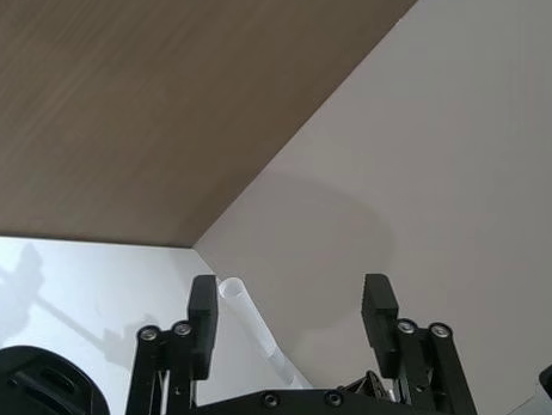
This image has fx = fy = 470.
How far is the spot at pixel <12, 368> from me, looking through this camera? 20.3cm
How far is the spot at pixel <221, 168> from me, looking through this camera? 70.6cm
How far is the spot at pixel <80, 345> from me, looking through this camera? 42.6cm
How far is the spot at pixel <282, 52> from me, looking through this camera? 58.2cm
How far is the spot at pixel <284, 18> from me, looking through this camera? 53.1cm
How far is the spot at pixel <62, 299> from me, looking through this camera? 45.9cm
